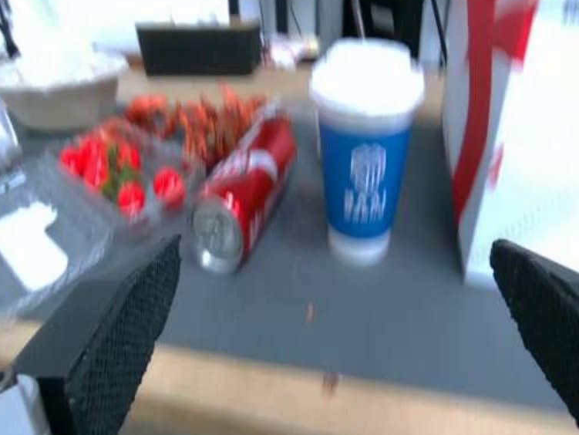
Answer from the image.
For this photo, is pixel x=341, y=386 or pixel x=456, y=93 closer to the camera? Answer: pixel x=341, y=386
What's the distance from my viewpoint to pixel x=555, y=306? Measure in inches. Round it. Digits only. Answer: 3
Straight-line distance, pixel x=558, y=291 to pixel x=341, y=386? Measure in inches. Round it. Digits only. Answer: 7
